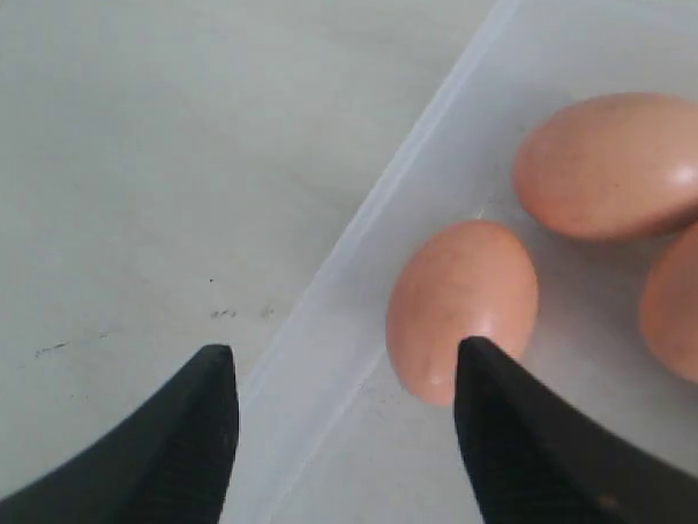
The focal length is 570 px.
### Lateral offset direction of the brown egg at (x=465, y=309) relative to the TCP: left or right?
right

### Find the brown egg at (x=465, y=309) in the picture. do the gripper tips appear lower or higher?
lower

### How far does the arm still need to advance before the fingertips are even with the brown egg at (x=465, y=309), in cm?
3.8 cm

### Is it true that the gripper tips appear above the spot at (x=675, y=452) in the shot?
yes

